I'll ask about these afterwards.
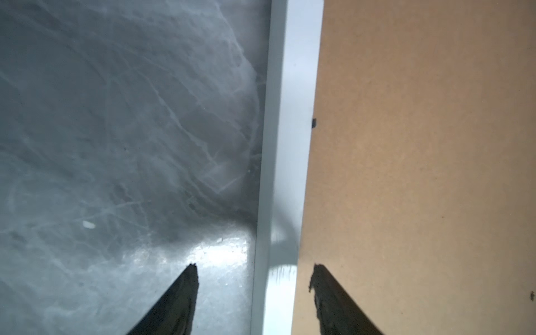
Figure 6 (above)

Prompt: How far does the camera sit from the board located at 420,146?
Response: about 141 millimetres

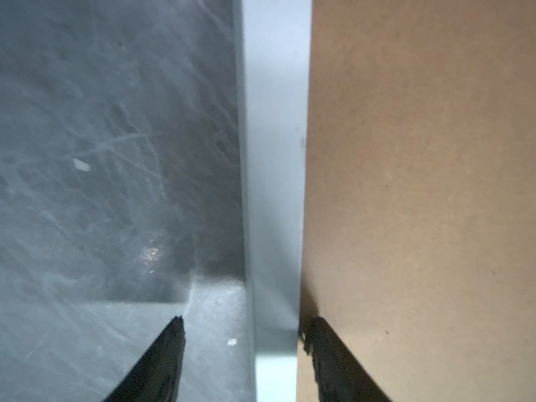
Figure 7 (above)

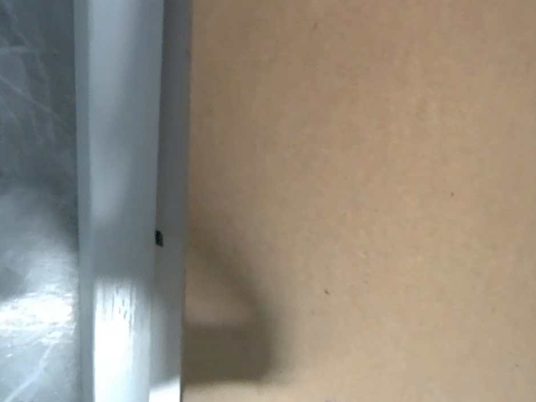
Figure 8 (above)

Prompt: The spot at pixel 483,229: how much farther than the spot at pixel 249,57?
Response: about 54 millimetres

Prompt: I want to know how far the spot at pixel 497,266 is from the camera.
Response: about 150 millimetres

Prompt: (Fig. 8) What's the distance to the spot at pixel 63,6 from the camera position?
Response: about 96 millimetres

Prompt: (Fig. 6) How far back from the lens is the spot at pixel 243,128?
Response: about 110 millimetres

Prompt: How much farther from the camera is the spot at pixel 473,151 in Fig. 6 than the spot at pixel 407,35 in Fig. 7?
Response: 79 millimetres

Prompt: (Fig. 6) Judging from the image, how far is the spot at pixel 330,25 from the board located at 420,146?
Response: about 107 millimetres

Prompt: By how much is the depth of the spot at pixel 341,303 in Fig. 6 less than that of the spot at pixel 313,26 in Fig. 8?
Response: 26 millimetres

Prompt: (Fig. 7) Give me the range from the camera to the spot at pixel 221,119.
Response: about 84 millimetres

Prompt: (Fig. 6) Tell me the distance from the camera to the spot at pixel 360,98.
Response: about 124 millimetres

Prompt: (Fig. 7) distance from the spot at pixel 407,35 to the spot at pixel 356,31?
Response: about 17 millimetres

